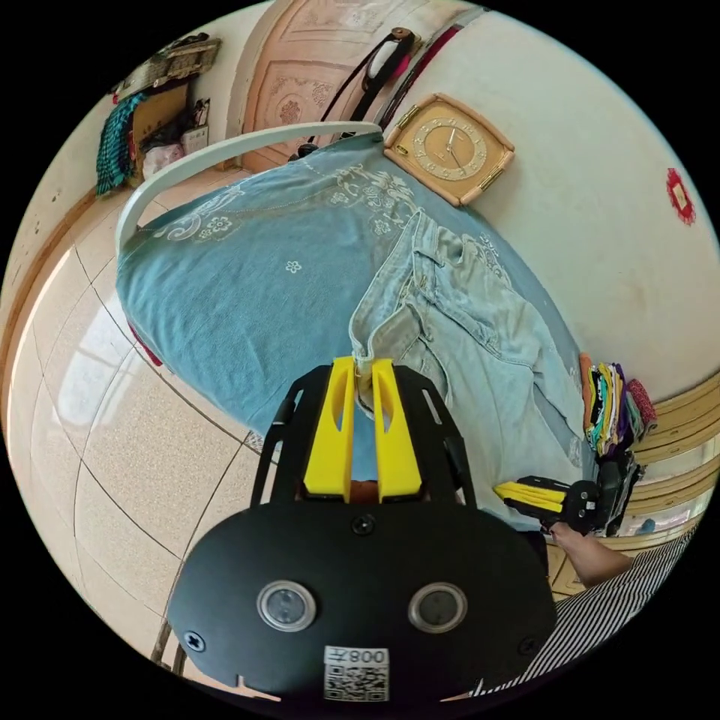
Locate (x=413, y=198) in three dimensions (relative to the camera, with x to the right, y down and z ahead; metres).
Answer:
(0.127, -0.423, 0.424)

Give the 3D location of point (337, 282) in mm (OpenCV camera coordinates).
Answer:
(-35, -112, 267)

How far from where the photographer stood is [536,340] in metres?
0.43

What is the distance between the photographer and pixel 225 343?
7.61 inches

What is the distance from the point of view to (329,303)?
0.25 metres

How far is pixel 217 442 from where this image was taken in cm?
53.9

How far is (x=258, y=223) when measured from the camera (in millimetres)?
243

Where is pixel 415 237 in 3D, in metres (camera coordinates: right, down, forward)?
(0.095, -0.236, 0.339)

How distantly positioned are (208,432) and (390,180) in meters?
0.89

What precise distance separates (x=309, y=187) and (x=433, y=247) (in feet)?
0.84

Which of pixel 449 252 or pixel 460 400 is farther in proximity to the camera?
pixel 449 252

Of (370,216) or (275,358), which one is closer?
(275,358)

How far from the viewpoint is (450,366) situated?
0.945 ft

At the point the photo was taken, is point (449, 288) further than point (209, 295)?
Yes

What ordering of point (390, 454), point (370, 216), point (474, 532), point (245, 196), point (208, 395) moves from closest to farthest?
point (474, 532)
point (390, 454)
point (208, 395)
point (245, 196)
point (370, 216)

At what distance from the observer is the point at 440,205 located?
1.540 ft

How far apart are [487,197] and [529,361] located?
2.005 ft

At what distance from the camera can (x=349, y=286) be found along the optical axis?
0.27 metres

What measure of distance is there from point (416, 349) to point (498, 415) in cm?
19.2

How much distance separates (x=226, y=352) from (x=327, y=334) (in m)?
0.11

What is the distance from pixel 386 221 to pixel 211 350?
0.37 m

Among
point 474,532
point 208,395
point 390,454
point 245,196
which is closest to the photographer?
point 474,532

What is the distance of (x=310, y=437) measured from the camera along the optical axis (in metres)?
0.08
